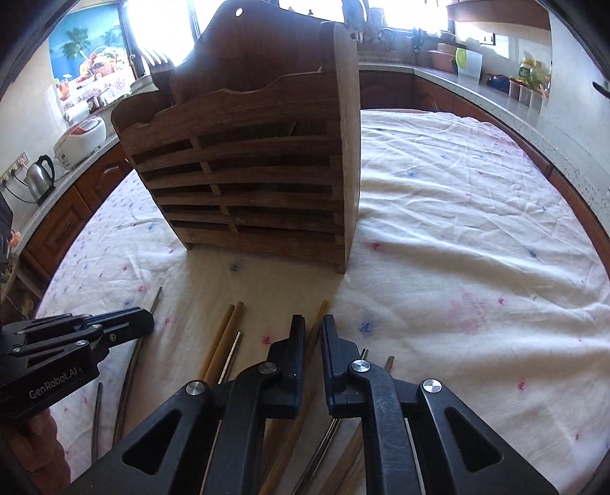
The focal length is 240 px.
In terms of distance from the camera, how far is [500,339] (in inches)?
4.02

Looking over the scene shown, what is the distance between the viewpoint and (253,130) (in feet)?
0.290

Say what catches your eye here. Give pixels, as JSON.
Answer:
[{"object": "rice cooker", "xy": [82, 138]}, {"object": "wooden chopstick", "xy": [319, 318]}, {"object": "fork", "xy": [154, 61]}]

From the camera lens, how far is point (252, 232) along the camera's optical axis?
0.480 ft

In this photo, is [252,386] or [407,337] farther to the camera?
[407,337]

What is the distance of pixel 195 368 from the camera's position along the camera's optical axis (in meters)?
0.119

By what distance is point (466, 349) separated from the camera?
0.345 ft

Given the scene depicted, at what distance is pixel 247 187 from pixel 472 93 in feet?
2.125

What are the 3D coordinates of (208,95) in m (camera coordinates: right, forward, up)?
(-0.044, 0.076, 0.072)

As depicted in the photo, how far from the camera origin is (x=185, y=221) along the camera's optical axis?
16.3 cm

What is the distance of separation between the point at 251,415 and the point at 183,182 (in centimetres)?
13.1

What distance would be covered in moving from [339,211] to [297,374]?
3.02 inches

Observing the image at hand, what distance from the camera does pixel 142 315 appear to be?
0.427ft

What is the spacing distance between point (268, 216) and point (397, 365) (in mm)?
108

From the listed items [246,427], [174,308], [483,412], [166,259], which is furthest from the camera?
[166,259]

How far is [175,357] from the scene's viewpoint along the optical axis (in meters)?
0.124

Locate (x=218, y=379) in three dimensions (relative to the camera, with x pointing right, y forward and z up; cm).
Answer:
(-5.2, 11.5, -6.8)

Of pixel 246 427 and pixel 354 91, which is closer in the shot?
pixel 246 427
